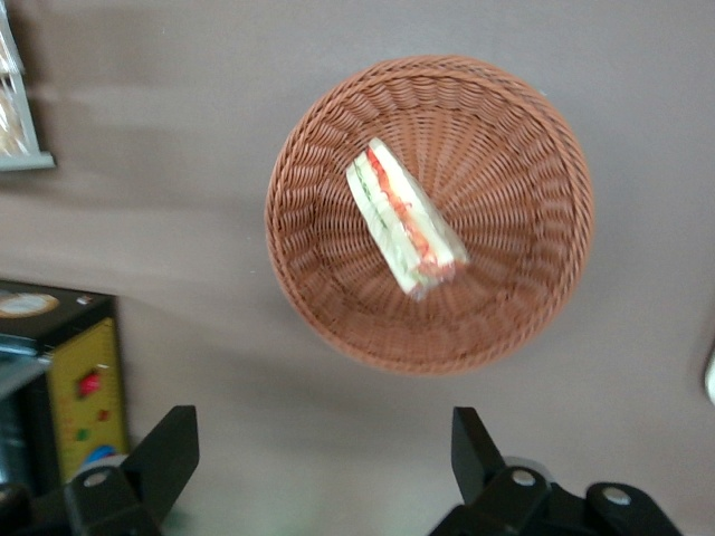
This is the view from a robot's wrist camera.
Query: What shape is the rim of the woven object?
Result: Its rim is round, close to a circle.
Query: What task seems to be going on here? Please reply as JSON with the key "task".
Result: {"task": "moving a wrapped sandwich into or out of a wicker basket"}
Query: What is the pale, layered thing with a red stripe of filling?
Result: A wrapped sandwich
Query: Find the distance between the surface at (26,479) and the camera. (Unit: mm) Digits only.
Result: 448
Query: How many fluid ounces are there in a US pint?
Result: There are 16 US fluid ounces in a US pint.
Query: Tell me the distance from the viewpoint to the basket at pixel (526,134). (Unit: mm) Digits only.
Result: 374
Query: Say which is nearer to the lens: the sandwich at pixel (406,219) or the surface at (331,337).
Result: sandwich at pixel (406,219)
Query: Of the two, the surface at (528,423) and the surface at (388,181), which is closest to the camera?
Result: surface at (388,181)
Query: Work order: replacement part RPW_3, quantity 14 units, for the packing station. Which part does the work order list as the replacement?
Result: RPW_3
